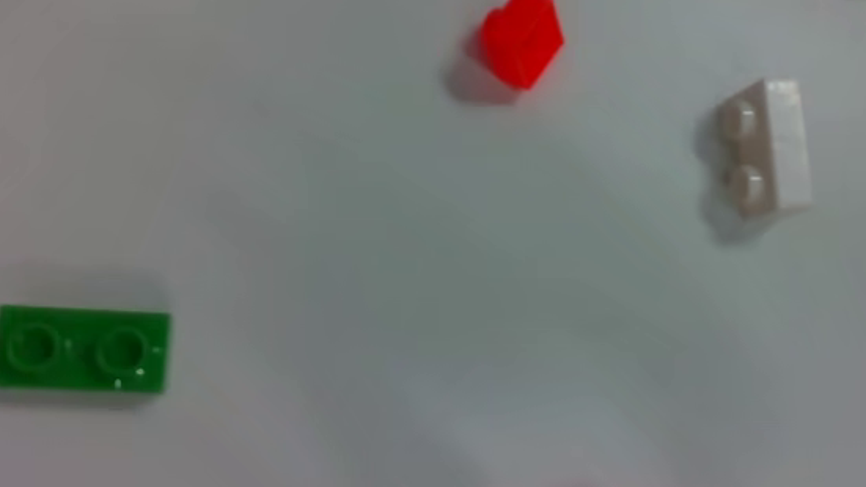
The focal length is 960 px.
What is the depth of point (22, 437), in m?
0.18
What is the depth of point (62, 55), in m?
0.20
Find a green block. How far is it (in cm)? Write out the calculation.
Pixel: (65, 349)
Opposite edges: (79, 389), (83, 309)
Size in the image = sqrt((83 - 79)^2 + (389 - 309)^2) = 80 px
Actual size ≈ 1.5 cm
Distance from the camera = focal length * actual size / size in the image = 960 * 1.5 / 80 = 18.0 cm
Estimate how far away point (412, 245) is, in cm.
20.8
